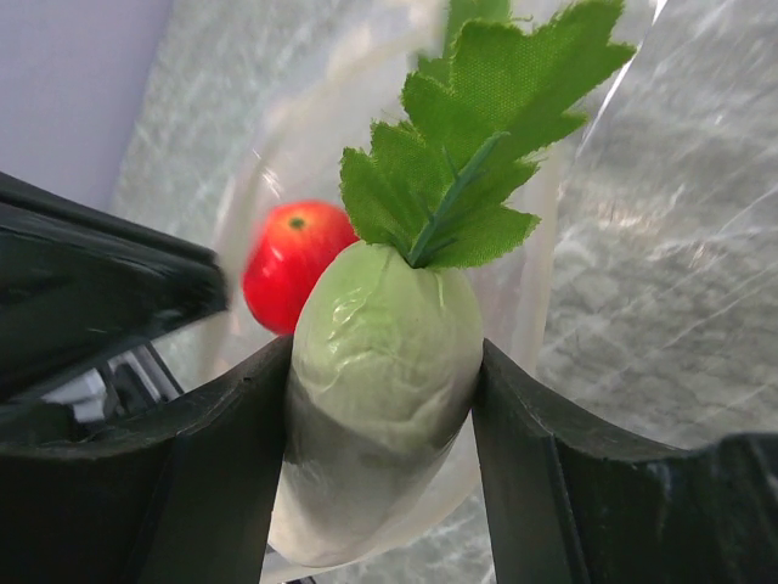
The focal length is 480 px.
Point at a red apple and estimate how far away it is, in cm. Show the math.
Location: (304, 234)
Endpoints: (253, 314), (329, 204)
Apparent span = sqrt((329 - 253)^2 + (314 - 204)^2) = 134 px
Physical span: about 7.3 cm
Depth = focal length * physical span / apparent span = 480 * 7.3 / 134 = 26.1 cm
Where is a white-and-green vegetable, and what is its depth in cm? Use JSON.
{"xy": [387, 335], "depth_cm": 10.7}
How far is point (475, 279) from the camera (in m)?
0.278
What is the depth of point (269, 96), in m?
0.411
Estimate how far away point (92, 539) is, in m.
0.057
